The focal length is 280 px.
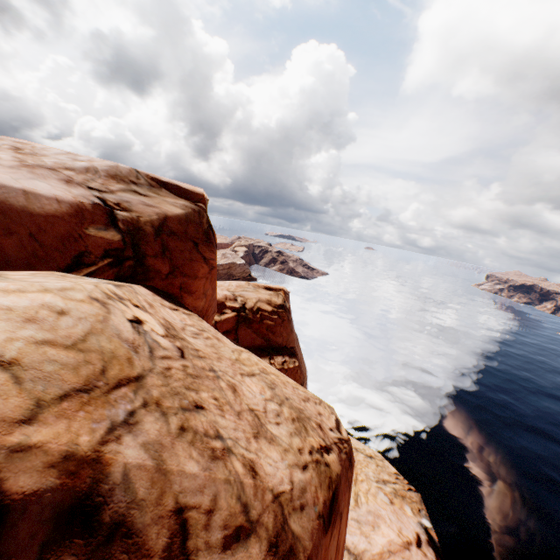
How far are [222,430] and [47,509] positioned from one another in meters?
2.69

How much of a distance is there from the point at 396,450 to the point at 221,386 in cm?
4124

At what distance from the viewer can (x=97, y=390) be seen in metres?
3.50

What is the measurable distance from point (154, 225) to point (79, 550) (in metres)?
8.54

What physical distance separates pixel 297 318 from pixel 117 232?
2827 inches

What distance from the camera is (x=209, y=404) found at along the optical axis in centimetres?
511

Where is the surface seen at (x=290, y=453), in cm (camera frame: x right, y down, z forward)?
(22, 356, 575)

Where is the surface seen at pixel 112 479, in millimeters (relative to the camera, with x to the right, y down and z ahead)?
(-1696, 2024, 2834)

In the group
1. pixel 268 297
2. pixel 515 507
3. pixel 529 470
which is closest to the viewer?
pixel 268 297

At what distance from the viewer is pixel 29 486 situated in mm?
2330

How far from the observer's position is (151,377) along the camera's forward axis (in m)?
4.50

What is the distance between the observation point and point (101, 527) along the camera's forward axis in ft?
8.36

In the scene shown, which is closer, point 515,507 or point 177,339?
point 177,339

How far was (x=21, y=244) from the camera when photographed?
5715mm

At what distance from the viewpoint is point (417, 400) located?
49.7 m

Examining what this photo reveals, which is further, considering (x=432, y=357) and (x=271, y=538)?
(x=432, y=357)

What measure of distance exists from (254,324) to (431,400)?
1676 inches

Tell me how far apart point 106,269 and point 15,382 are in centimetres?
486

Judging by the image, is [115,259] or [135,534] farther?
[115,259]

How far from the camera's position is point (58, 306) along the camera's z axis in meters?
4.08

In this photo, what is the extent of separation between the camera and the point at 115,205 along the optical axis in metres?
8.69

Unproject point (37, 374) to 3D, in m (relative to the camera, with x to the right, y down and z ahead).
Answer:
(-2.66, 1.03, 3.06)

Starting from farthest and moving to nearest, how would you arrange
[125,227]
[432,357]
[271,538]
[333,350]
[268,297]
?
[432,357]
[333,350]
[268,297]
[125,227]
[271,538]
